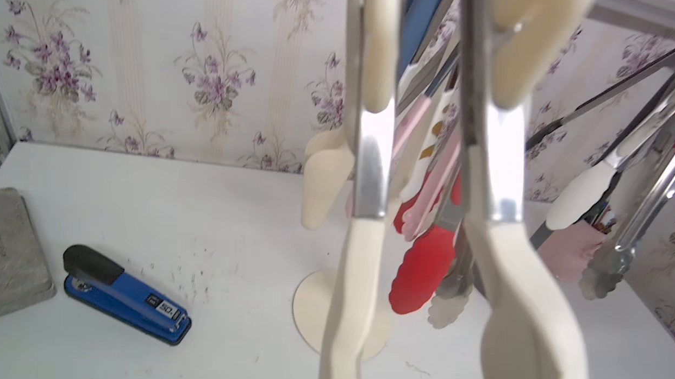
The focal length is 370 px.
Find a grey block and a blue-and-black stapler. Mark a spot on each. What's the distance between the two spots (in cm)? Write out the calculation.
Grey block: pixel (1, 250), depth ~ 40.7 cm
Blue-and-black stapler: pixel (127, 295), depth ~ 39.8 cm
Offset across the image ~ 15.3 cm
Depth offset = 40.7 - 39.8 = 0.9 cm
Distance = sqrt(offset across the image**2 + depth offset**2) = sqrt(15.3**2 + 0.9**2) = 15.3 cm
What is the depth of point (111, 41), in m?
0.512
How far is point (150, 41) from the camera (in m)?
0.522
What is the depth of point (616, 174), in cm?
46.3
